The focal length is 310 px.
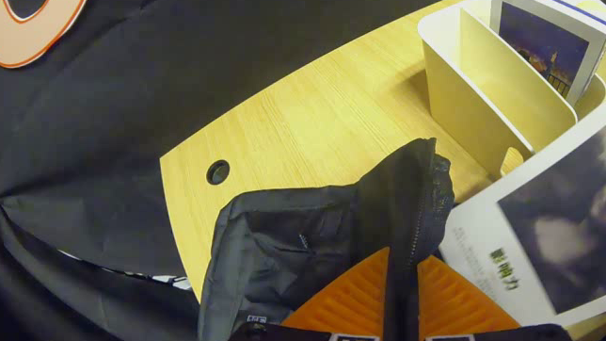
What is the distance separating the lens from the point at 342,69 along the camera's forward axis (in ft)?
1.896

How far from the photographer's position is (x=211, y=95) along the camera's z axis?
576mm

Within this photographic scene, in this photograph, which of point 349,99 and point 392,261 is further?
point 349,99

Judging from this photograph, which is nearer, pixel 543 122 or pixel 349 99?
pixel 543 122

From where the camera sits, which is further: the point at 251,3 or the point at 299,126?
the point at 299,126

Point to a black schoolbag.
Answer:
(321, 234)

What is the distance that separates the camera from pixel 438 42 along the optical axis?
35.4 centimetres

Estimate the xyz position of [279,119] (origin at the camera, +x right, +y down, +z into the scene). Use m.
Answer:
(-0.047, -0.110, 0.577)

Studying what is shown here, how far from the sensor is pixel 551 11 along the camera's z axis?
0.654 ft

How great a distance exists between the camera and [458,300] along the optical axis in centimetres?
9.3

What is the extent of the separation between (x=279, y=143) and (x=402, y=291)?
1.521 feet

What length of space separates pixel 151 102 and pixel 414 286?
1.876 feet

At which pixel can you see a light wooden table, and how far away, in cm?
(321, 120), 54.0 cm

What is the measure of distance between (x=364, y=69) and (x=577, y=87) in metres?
0.401

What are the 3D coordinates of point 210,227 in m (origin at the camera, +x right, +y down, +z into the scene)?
(-0.174, 0.118, 0.527)

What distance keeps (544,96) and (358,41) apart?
1.407 feet

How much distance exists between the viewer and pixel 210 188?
1.860ft

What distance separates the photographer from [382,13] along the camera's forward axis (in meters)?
0.533

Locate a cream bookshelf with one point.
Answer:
[489,92]

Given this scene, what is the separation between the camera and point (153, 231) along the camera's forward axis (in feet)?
2.534
